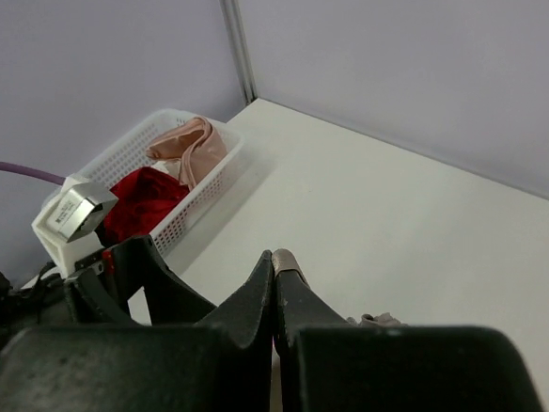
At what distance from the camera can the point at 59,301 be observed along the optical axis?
29.5 centimetres

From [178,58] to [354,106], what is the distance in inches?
16.30

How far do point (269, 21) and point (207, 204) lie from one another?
43.8cm

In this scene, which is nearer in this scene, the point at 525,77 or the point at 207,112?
the point at 525,77

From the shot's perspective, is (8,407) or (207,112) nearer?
(8,407)

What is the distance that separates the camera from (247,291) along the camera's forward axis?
0.102m

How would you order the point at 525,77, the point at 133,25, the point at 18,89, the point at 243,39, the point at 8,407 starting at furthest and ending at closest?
the point at 243,39
the point at 133,25
the point at 18,89
the point at 525,77
the point at 8,407

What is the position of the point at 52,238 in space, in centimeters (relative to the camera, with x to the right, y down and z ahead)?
(-16.5, 2.4, 27.1)

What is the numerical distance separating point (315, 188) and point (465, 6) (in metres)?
0.393

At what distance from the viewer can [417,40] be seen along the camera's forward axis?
632 mm

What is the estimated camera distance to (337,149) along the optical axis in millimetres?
816

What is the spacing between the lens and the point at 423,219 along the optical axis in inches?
25.91

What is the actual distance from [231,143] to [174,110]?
19.9cm

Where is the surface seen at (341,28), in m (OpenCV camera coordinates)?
(0.131, -0.346, 0.713)

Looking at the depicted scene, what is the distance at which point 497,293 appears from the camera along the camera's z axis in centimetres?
54.9

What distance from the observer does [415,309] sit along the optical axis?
1.817 ft

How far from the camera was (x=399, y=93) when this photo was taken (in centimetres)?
72.3

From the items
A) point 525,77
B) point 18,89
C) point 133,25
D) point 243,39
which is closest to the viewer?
point 525,77

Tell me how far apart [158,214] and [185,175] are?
90mm

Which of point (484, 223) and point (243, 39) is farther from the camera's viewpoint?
point (243, 39)

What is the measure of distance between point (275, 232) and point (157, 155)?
0.289 m

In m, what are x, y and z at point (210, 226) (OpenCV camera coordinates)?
(-0.127, 0.040, 0.730)

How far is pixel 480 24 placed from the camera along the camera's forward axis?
553 mm
